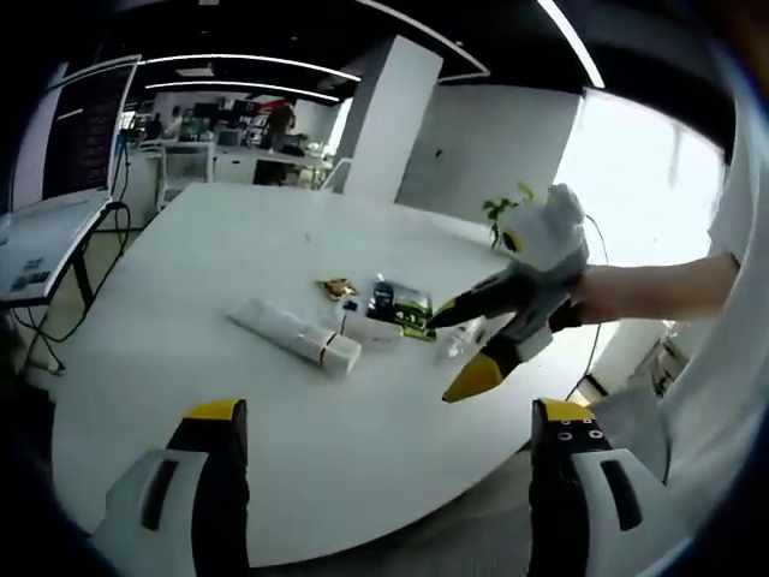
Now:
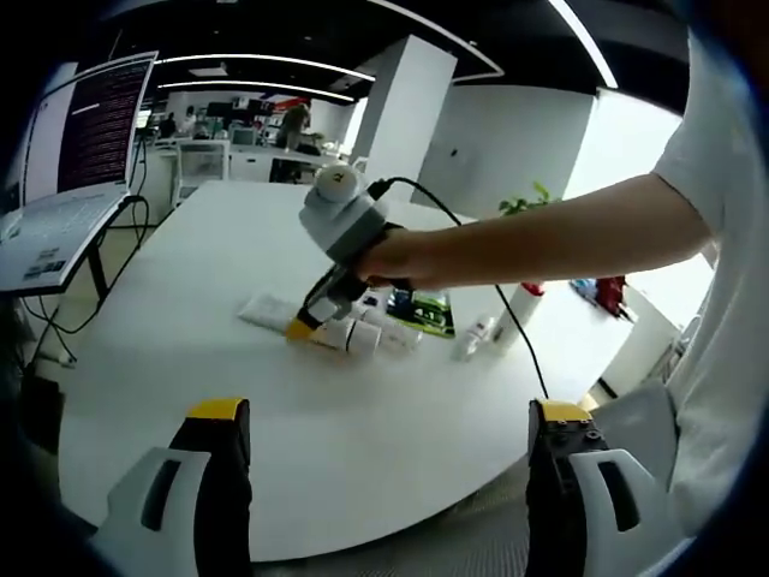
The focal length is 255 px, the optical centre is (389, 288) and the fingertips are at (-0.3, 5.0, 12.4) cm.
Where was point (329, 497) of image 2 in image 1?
[321, 498]
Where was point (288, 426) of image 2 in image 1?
[280, 428]
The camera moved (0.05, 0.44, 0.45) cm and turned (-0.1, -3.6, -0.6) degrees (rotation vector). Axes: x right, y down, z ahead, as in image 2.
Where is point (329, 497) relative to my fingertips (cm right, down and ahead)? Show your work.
Same point in image 1: (321, 498)
Lens distortion: too large to triangulate
Estimated depth ≈ 15.4 cm
Right of the camera ≈ -5.0 cm
Down from the camera ≈ 17.4 cm
Offset = (right, down, depth) - fingertips = (-5.0, 17.4, 15.4) - (-0.3, 5.0, 12.4) = (-4.7, 12.4, 3.0) cm
If I closed now, would that point be between the fingertips? no
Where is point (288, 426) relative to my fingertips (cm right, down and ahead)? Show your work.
Same point in image 1: (280, 428)
Lens distortion: too large to triangulate
Estimated depth ≈ 20.2 cm
Right of the camera ≈ -9.5 cm
Down from the camera ≈ 13.1 cm
Offset = (right, down, depth) - fingertips = (-9.5, 13.1, 20.2) - (-0.3, 5.0, 12.4) = (-9.2, 8.1, 7.8) cm
If I closed now, would that point be between the fingertips? no
